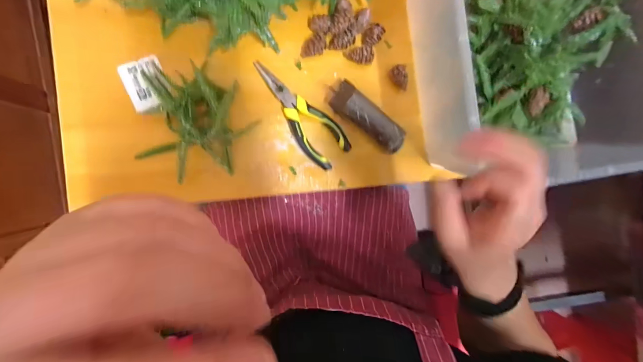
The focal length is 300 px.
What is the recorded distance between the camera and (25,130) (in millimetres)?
617

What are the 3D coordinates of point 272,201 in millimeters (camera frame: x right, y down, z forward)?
(-72, 31, 443)

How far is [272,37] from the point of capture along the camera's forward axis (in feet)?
1.282

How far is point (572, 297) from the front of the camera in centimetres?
108.6

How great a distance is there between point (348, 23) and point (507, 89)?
22.2 cm

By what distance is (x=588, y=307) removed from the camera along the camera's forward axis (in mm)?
1036

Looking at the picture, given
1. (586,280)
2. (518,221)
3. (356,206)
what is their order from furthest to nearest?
1. (586,280)
2. (356,206)
3. (518,221)

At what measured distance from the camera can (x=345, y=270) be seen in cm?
47.6

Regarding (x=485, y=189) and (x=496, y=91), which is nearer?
(x=485, y=189)

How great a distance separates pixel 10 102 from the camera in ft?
1.927

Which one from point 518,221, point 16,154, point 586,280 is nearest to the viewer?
point 518,221

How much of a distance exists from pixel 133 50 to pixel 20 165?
0.457m

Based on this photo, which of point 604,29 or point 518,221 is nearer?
point 518,221

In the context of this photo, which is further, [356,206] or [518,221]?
[356,206]

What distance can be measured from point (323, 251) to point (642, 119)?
55.3cm

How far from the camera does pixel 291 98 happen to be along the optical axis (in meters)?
0.386

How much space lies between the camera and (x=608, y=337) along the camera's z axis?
100.9 centimetres

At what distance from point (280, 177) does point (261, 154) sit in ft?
0.125

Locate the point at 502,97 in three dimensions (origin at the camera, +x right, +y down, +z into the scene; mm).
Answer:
(231, -106, 383)

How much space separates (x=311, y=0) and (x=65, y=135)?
35.1 cm

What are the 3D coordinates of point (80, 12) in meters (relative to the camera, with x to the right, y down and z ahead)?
(-0.279, -0.195, 0.348)

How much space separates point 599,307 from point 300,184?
3.927 ft

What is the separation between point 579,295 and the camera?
3.451 ft
